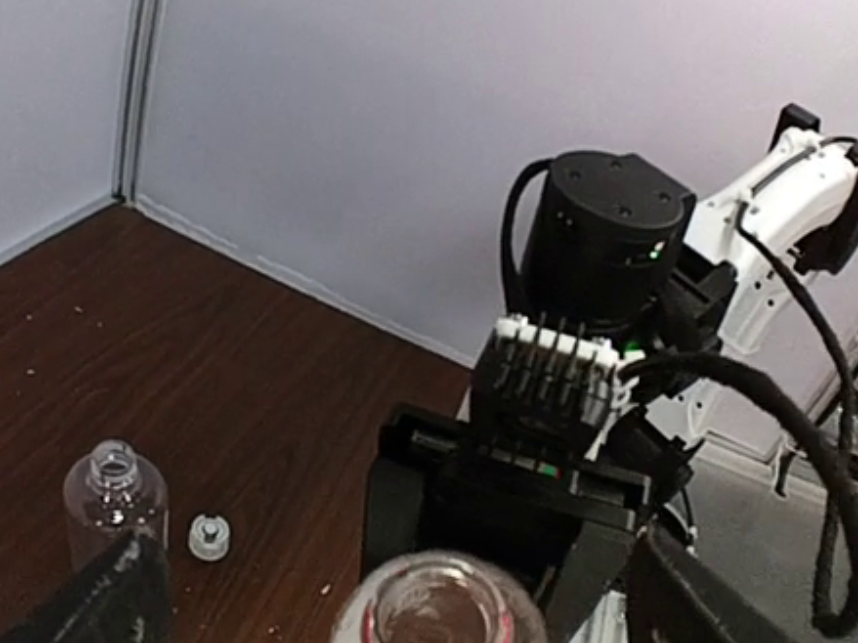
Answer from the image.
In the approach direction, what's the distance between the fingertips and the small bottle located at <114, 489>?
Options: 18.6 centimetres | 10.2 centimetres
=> 18.6 centimetres
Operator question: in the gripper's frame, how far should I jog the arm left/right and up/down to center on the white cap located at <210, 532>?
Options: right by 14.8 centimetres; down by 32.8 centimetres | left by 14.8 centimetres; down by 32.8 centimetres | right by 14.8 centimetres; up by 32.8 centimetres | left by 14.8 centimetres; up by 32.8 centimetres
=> left by 14.8 centimetres; down by 32.8 centimetres
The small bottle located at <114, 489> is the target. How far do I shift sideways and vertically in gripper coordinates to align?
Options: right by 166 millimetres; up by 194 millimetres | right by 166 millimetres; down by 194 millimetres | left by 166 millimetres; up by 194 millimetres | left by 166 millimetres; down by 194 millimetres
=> left by 166 millimetres; down by 194 millimetres
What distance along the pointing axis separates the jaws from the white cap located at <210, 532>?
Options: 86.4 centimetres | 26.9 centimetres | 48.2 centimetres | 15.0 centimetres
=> 26.9 centimetres
